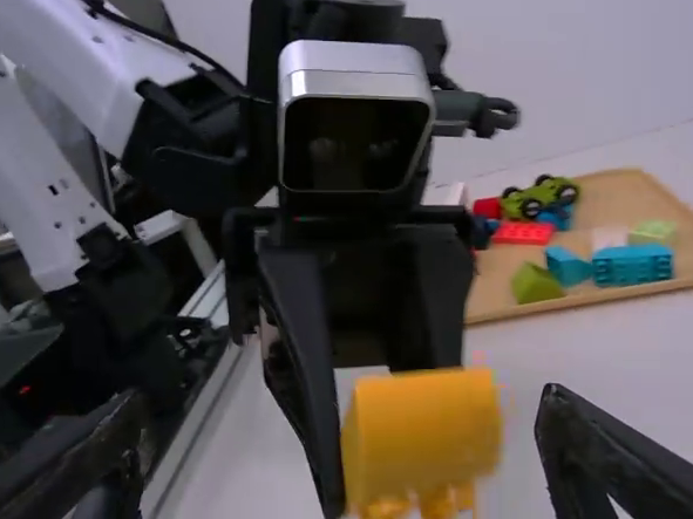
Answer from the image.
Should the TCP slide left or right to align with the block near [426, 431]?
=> right
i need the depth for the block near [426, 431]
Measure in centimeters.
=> 9.3
